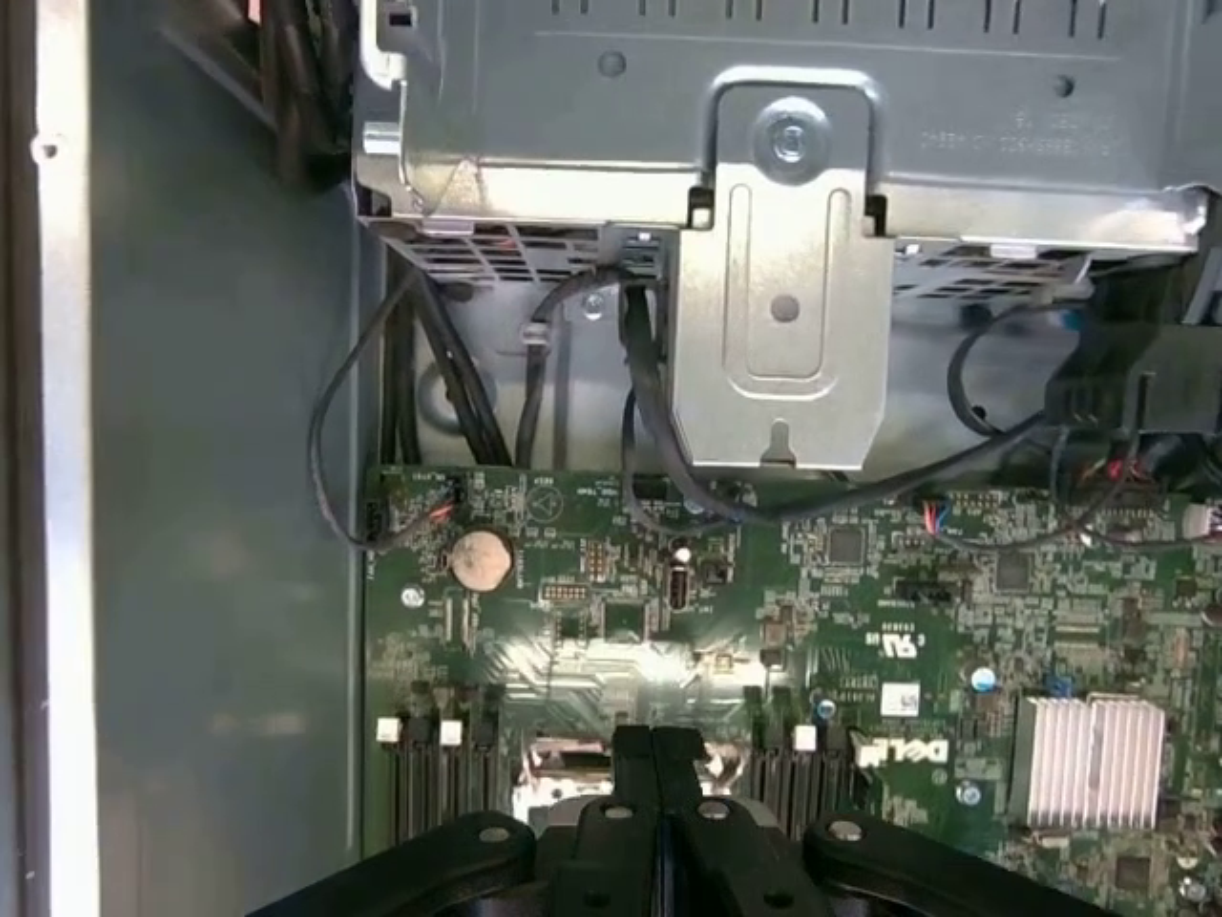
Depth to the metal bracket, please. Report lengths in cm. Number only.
17.0
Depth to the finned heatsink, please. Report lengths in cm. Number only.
25.5
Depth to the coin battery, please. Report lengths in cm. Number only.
25.2
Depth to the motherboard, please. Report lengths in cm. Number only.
26.0
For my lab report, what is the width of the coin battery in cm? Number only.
2.3
